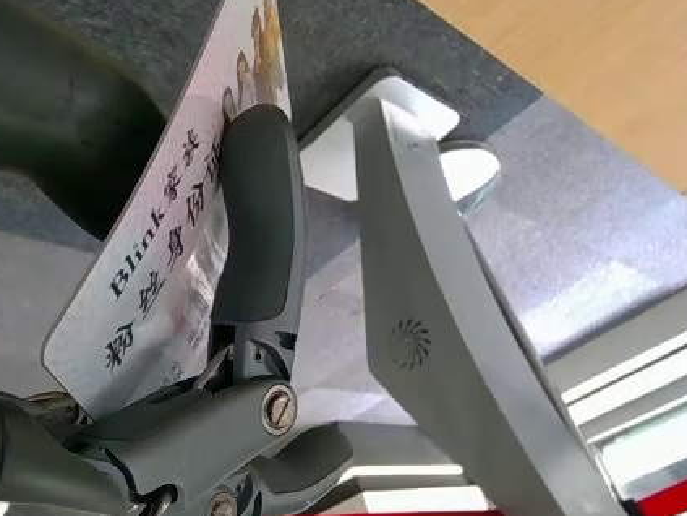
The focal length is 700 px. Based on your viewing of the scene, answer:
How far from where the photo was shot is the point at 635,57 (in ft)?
1.26

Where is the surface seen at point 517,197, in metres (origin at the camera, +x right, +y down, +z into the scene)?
(0.470, -0.169, 2.056)

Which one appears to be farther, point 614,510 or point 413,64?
point 413,64

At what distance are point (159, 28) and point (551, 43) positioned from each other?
3.112ft

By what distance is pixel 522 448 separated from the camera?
110.5cm

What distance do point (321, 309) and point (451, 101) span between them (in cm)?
86.7

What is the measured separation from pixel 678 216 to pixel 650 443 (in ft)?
4.75

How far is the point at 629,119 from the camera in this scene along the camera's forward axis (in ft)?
1.42

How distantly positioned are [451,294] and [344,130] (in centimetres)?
41.8

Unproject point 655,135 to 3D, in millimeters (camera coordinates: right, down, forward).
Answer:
(184, -74, 458)

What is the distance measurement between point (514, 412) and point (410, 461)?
2387mm

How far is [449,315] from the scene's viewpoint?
1.23m

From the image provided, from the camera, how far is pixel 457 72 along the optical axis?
1.51m

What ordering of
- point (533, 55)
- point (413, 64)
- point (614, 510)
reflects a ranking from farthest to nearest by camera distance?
point (413, 64), point (614, 510), point (533, 55)

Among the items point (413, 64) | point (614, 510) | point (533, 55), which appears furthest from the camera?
point (413, 64)

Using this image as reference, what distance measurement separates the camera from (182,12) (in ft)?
3.78

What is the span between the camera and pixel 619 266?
2788 mm

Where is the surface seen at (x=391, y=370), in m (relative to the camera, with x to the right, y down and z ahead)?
(0.079, 0.201, 1.277)

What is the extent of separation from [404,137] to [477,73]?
9.34 inches

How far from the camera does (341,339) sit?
2.47 m

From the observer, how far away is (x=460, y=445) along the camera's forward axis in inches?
46.07

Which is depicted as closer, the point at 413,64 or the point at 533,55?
the point at 533,55
